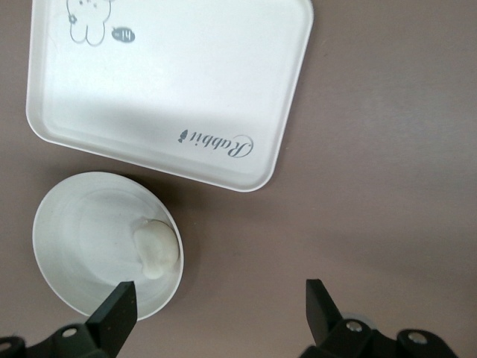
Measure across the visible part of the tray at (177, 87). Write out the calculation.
Actual span ≈ 31.4 cm
Edge pixels: (28, 80), (292, 96)
Span in pixels = √((292 − 28)² + (96 − 80)²) = 264 px
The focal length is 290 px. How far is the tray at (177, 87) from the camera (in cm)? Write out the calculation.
Distance from the camera = focal length × actual span / span in pixels = 290 × 31.4 / 264 = 34.5 cm
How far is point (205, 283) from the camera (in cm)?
37.6
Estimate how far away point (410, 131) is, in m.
0.309
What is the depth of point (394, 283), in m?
0.342
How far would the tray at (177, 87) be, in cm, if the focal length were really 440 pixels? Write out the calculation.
Distance from the camera = focal length × actual span / span in pixels = 440 × 31.4 / 264 = 52.3 cm
